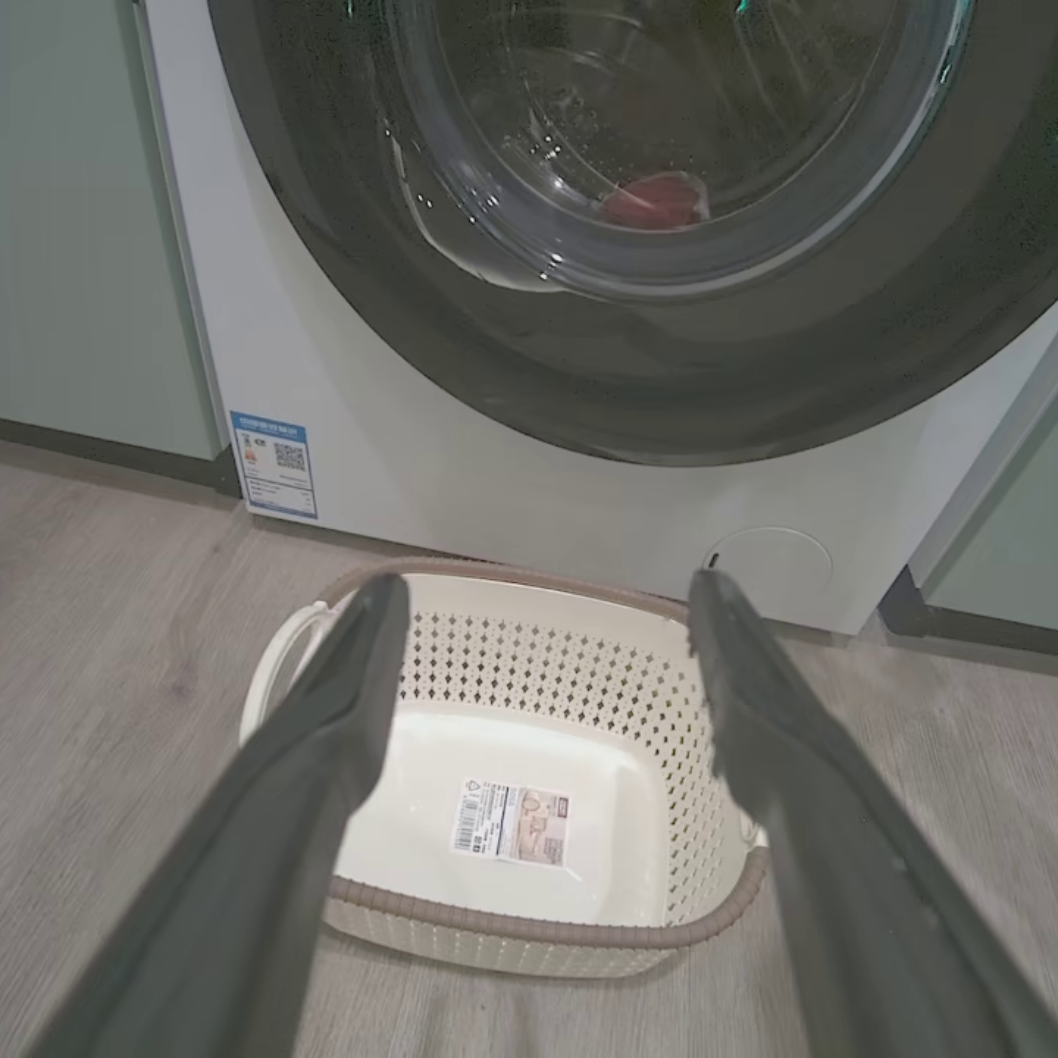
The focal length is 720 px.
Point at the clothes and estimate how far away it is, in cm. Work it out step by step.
Position in the image: (656, 199)
Edge pixels: (599, 208), (708, 196)
Apparent span = √((708 − 599)² + (208 − 196)²) = 110 px
True span ≈ 7.1 cm
Distance = focal length × true span ÷ apparent span = 720 × 7.1 ÷ 110 = 46.5 cm
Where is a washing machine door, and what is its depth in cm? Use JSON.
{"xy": [663, 397], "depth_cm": 50.6}
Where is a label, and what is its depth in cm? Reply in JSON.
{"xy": [515, 822], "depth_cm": 54.2}
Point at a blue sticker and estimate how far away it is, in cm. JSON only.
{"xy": [274, 462], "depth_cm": 66.7}
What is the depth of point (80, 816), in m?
0.515
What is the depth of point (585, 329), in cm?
49.0
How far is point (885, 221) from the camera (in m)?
0.413
